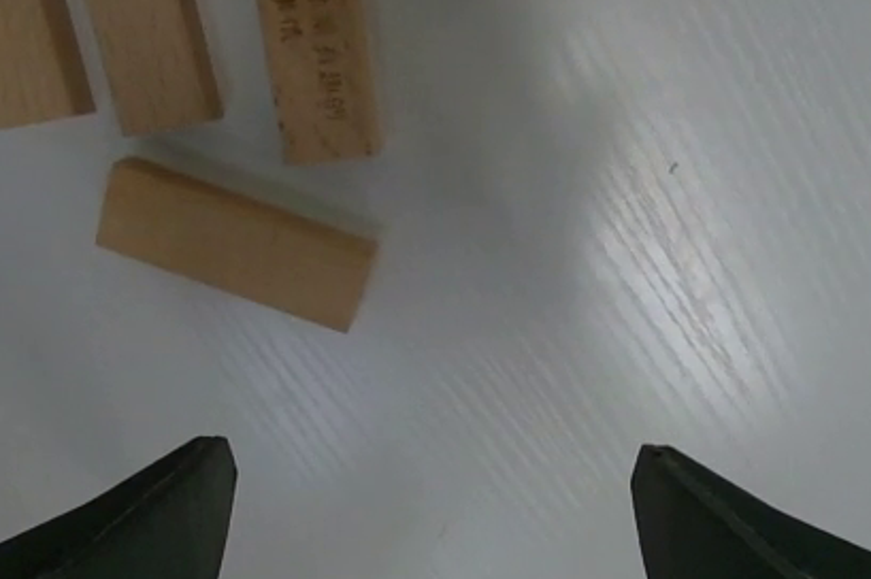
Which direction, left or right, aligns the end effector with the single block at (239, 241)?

left

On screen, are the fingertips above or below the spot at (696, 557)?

above

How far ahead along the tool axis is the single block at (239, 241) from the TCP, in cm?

roughly 9.3 centimeters

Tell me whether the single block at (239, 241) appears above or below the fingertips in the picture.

above

